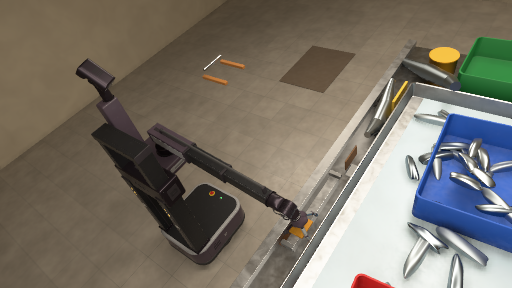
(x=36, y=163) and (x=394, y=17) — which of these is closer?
(x=36, y=163)

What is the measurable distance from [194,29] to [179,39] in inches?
12.61

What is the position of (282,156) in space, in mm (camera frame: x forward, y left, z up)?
(3311, -254, -120)

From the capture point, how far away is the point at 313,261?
5.438ft

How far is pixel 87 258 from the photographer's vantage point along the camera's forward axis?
296.7cm

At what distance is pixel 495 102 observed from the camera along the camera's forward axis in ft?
6.504

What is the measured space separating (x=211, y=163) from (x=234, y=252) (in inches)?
45.38

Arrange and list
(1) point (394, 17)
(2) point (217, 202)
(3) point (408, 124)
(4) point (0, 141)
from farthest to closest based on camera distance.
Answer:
(1) point (394, 17) > (4) point (0, 141) > (2) point (217, 202) > (3) point (408, 124)

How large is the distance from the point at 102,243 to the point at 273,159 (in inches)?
67.05

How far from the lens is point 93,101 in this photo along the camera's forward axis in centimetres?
468.4

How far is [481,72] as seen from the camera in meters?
2.322

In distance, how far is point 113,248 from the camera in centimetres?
298.2

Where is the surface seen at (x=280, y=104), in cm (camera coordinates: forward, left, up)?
(384.4, -27.2, 43.9)

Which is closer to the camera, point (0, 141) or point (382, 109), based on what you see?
point (382, 109)

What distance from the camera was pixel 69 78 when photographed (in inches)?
171.59

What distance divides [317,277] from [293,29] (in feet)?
13.150

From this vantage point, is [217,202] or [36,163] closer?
[217,202]

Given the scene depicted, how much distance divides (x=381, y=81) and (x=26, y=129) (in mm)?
4030

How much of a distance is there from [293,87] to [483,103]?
2.210 m

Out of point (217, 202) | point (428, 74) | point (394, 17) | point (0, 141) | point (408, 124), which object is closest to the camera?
point (408, 124)

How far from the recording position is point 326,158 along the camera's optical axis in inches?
80.64

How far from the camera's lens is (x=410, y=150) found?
1.945m

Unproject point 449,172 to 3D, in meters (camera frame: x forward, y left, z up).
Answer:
(1.787, -0.999, -0.147)
